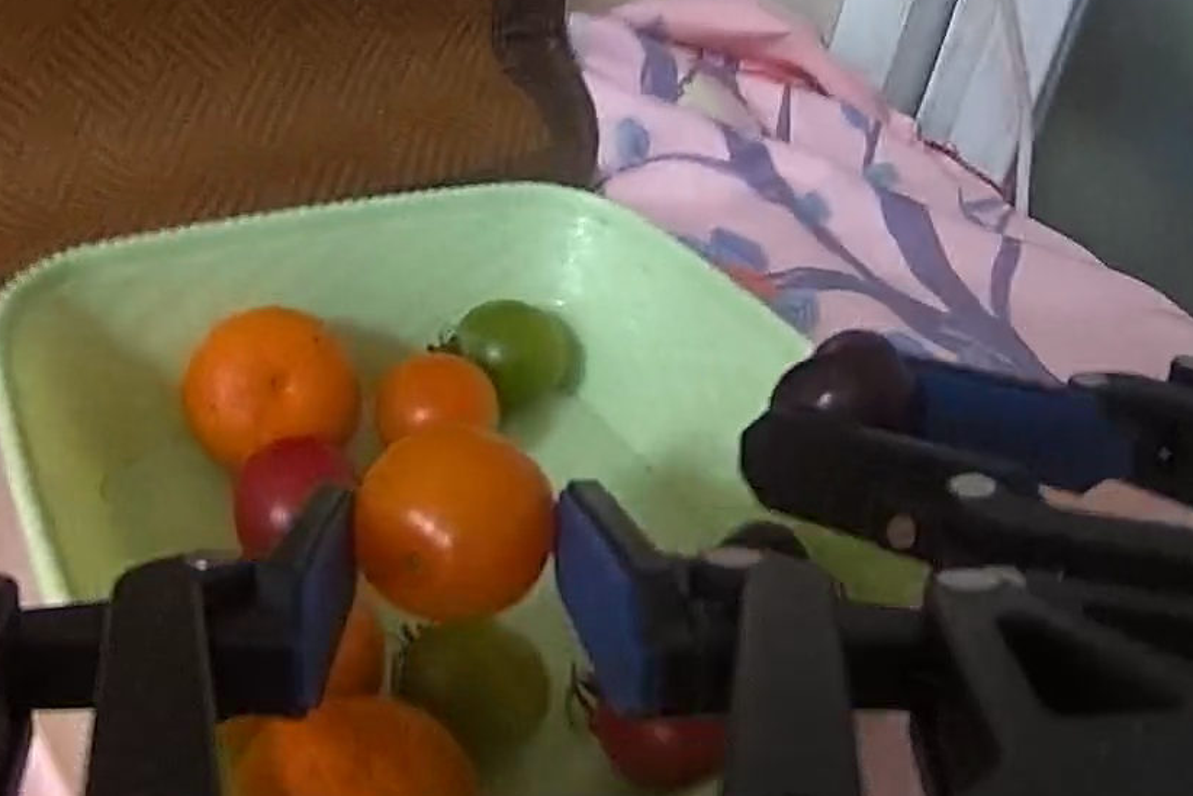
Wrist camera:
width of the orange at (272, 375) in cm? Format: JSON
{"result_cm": 4.0}
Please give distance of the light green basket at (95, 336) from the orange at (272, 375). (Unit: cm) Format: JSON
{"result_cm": 4.4}
